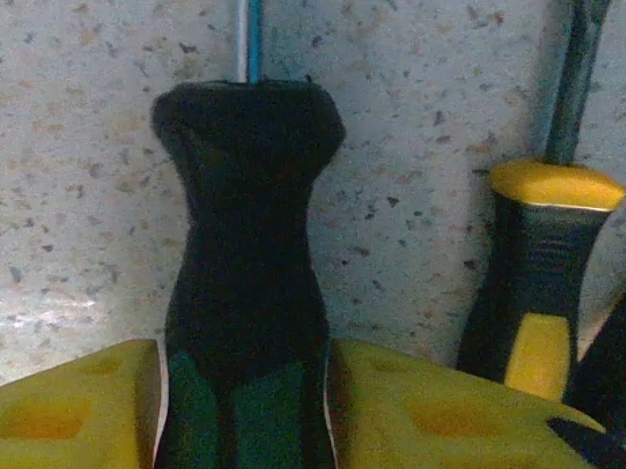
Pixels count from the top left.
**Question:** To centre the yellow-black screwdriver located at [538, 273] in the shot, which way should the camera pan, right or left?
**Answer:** right

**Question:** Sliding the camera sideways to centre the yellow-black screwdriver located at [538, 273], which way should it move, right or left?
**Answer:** right

